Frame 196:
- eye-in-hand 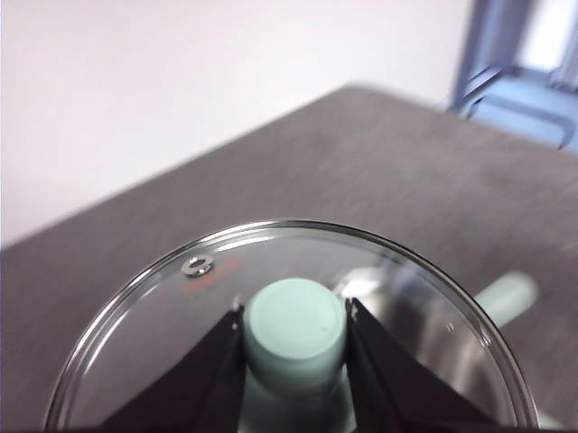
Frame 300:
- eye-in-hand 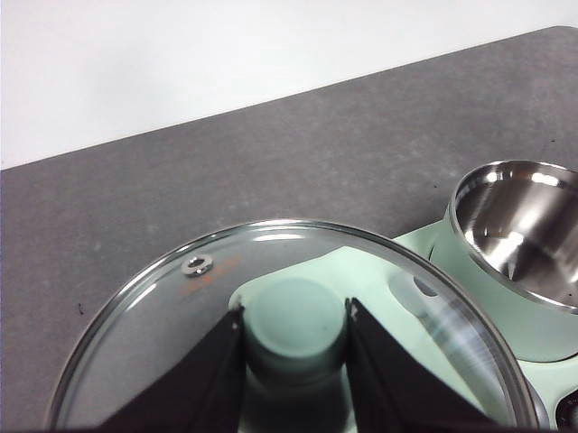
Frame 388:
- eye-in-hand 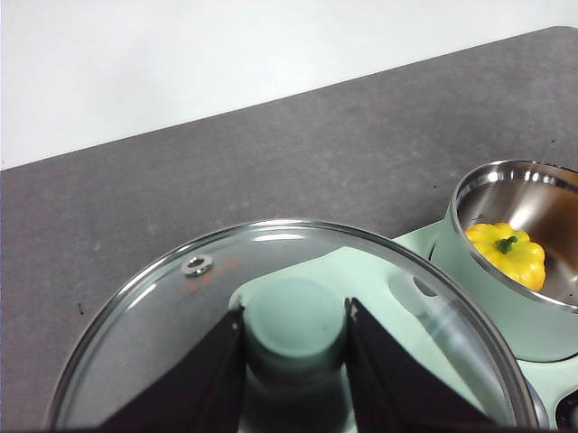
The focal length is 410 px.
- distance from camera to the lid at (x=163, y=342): 157 millimeters
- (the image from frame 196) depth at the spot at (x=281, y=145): 731 millimeters
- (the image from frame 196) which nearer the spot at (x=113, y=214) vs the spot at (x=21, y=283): the spot at (x=21, y=283)
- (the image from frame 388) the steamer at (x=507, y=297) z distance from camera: 300 millimeters
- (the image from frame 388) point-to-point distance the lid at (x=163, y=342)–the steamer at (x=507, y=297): 249 millimeters
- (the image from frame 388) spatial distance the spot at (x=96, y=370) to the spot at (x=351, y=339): 100 millimeters
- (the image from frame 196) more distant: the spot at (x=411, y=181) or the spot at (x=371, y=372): the spot at (x=411, y=181)
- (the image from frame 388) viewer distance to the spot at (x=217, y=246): 184 millimeters
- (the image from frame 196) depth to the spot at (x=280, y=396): 109 millimeters
